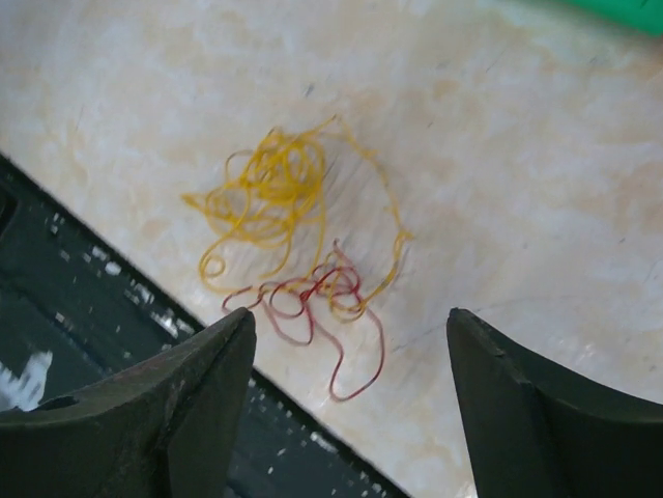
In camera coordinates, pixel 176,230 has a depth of 0.315 m.
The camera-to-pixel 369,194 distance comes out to 0.275 m.
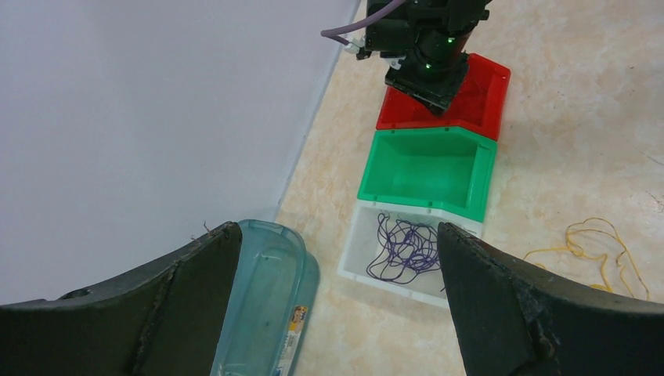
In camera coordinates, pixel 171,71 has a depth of 0.581 m.
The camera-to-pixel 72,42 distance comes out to 0.480 m.
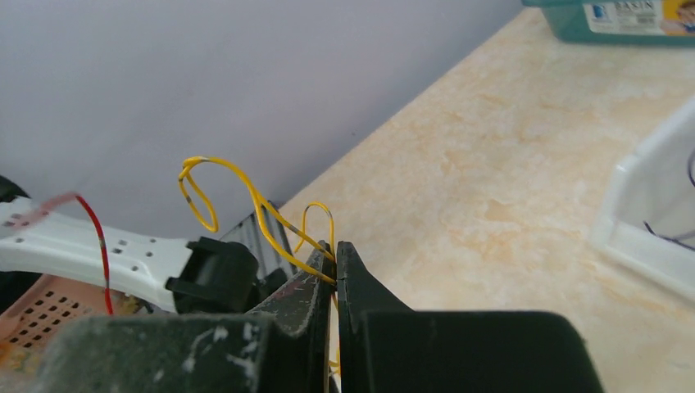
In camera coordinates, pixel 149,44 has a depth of 0.527 m.
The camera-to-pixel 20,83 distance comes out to 0.494 m.
